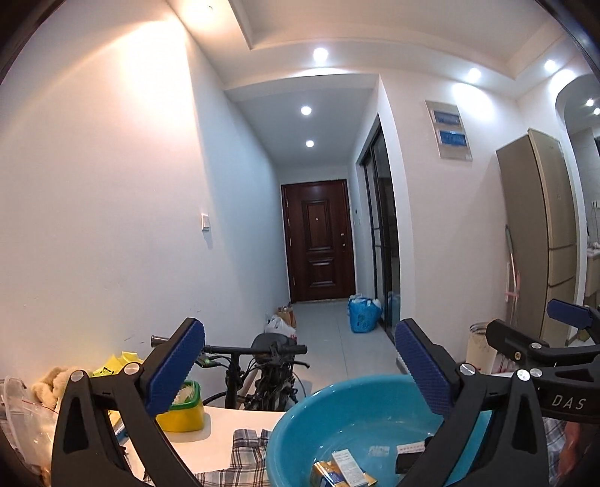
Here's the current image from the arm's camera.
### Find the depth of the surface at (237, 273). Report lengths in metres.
1.692

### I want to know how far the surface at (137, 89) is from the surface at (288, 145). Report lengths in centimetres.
256.3

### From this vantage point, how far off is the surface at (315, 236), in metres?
4.045

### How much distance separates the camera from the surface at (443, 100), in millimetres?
1268

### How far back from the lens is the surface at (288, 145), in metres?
2.936

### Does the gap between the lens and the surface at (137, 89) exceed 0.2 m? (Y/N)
Y

